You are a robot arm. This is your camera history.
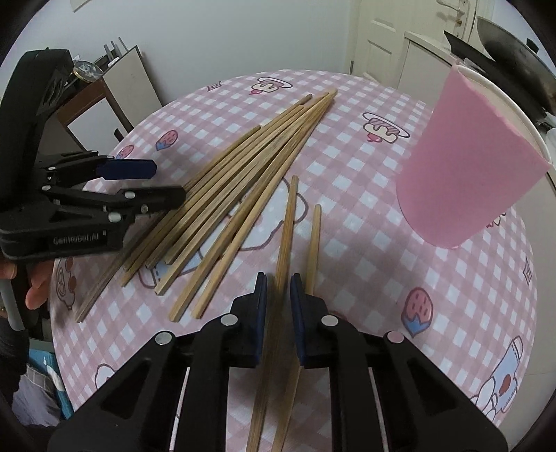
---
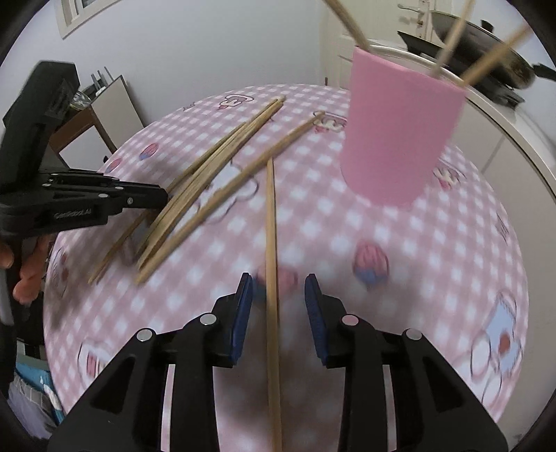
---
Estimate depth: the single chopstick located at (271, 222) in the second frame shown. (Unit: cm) about 15.6 cm
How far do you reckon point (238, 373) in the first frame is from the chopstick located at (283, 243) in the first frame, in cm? about 8.7 cm
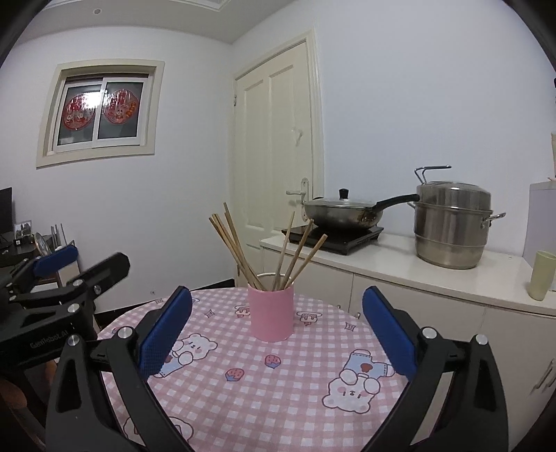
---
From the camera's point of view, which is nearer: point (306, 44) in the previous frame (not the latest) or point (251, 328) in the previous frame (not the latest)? point (251, 328) in the previous frame (not the latest)
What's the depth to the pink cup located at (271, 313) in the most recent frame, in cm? about 33.8 cm
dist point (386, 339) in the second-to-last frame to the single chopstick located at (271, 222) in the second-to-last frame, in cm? about 10.9 cm
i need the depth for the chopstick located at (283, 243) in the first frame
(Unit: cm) about 13.6 cm
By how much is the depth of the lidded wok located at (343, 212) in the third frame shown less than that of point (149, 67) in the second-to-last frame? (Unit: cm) 21.3 cm
